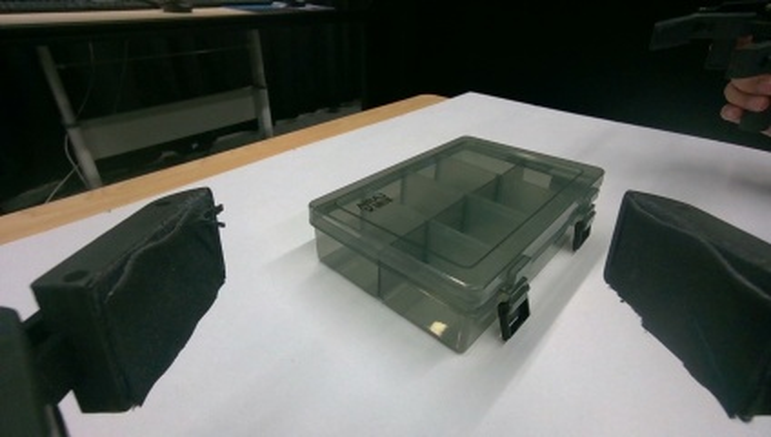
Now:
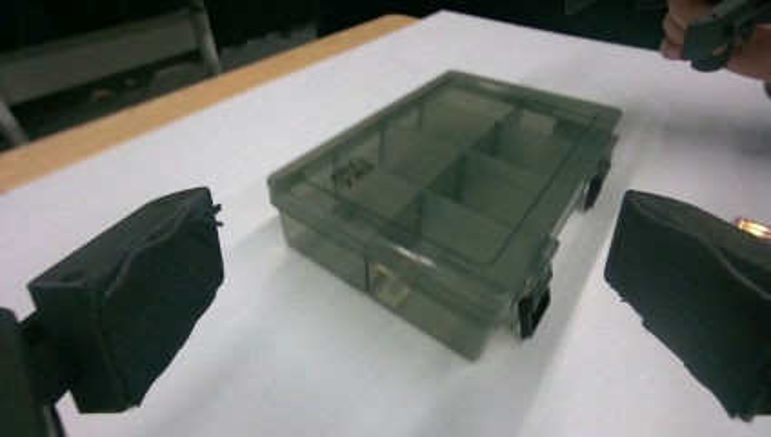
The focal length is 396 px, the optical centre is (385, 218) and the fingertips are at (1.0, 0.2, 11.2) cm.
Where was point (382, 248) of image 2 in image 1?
[392, 254]
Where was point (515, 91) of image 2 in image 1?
[516, 153]
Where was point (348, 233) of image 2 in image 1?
[366, 244]
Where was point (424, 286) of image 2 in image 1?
[418, 283]
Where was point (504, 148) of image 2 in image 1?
[504, 195]
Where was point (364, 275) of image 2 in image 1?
[377, 281]
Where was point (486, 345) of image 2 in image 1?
[472, 341]
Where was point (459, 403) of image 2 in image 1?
[444, 382]
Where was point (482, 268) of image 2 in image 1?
[464, 269]
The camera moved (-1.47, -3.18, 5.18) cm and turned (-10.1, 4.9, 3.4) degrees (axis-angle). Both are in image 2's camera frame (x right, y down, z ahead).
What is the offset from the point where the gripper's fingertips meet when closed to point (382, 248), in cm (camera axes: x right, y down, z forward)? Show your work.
Match in image 1: (392, 254)
Lens distortion: small
Corrected for the turn = (392, 254) rotated by (10.1, -4.9, -3.4) degrees = (358, 185)
Parallax in y = 185 − 248 = -63 px
Pixels from centre = 185 − 218 = -33 px
Depth = (focal length × move down − pixels from centre × move ahead) ÷ parallax = (396 × (-3.18) − (-33) × 5.18) ÷ (-63) = (-1259.28 − (-170.94)) ÷ (-63) = -1088.34 ÷ (-63) = 17.3 cm
Right of the camera = (x − centre x) × depth ÷ focal length = (382 − 385) × 17.3 ÷ 396 = -0.1 cm
Down from the camera = (y − centre y) × depth ÷ focal length = (248 − 218) × 17.3 ÷ 396 = 1.3 cm
From the fingertips = (right, down, depth) − fingertips = (-0.1, 1.3, 17.3) − (1.0, 0.2, 11.2) = (-1.1, 1.1, 6.1) cm
Would closing now pinch that exact spot? no
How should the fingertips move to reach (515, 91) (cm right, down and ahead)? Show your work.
Match in image 1: (516, 153)
Lens distortion: small
Corrected for the turn = (516, 153) rotated by (10.1, -4.9, -3.4) degrees = (478, 74)
Parallax in x = 478 − 515 = -37 px
Pixels from centre = 478 − 385 = 93 px
Depth = (focal length × move right − pixels from centre × move ahead) ÷ parallax = (396 × (-1.47) − 93 × 5.18) ÷ (-37) = (-582.12 − 481.74) ÷ (-37) = -1063.86 ÷ (-37) = 28.8 cm
Right of the camera = (x − centre x) × depth ÷ focal length = (515 − 385) × 28.8 ÷ 396 = 9.5 cm
Down from the camera = (y − centre y) × depth ÷ focal length = (91 − 218) × 28.8 ÷ 396 = -9.2 cm
From the fingertips = (right, down, depth) − fingertips = (9.5, -9.2, 28.8) − (1.0, 0.2, 11.2) = (8.5, -9.4, 17.6) cm
Would closing now pinch that exact spot? no
